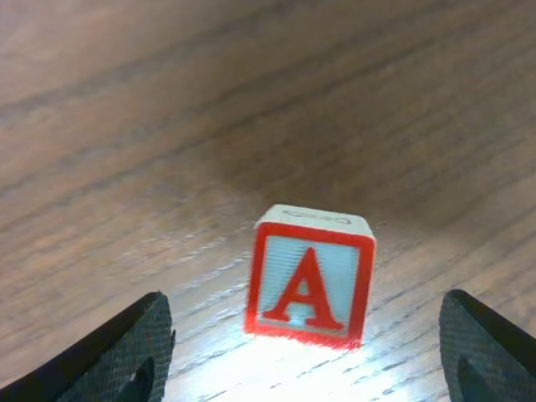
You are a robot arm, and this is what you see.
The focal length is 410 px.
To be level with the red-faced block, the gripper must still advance 0.009 meters.
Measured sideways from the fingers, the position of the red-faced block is 0.003 meters right.
